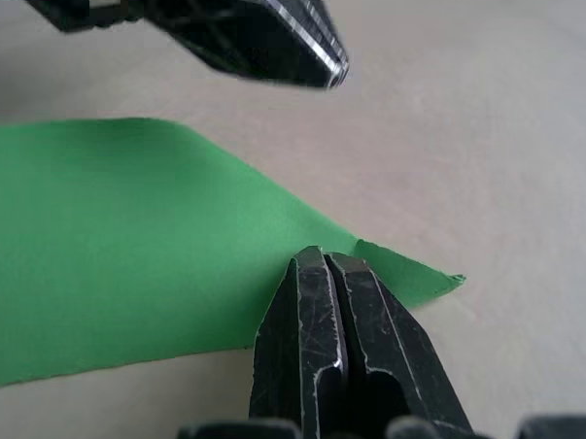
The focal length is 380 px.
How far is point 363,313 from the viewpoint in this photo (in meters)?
0.066

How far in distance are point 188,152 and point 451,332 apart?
90mm

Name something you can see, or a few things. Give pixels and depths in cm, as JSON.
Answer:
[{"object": "green paper", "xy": [134, 239], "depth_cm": 9.6}]

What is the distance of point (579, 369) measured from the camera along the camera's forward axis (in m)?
0.094

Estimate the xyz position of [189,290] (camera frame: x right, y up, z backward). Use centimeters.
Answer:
(-2.5, -1.7, -9.3)

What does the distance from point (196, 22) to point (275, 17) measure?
21 mm

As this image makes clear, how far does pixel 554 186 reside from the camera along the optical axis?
131mm

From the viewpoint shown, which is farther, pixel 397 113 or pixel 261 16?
pixel 397 113

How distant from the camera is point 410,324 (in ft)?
0.218

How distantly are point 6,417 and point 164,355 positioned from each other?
34 mm

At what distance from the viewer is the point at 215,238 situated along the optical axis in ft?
0.326

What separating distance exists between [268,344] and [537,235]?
0.099m

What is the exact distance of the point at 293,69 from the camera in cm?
8.9

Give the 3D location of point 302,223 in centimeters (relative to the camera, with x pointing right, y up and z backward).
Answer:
(0.3, -0.1, -11.1)

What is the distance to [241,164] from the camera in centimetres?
12.0

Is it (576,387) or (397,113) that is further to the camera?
(397,113)

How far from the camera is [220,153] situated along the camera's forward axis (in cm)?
11.9

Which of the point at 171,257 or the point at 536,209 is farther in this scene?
the point at 536,209
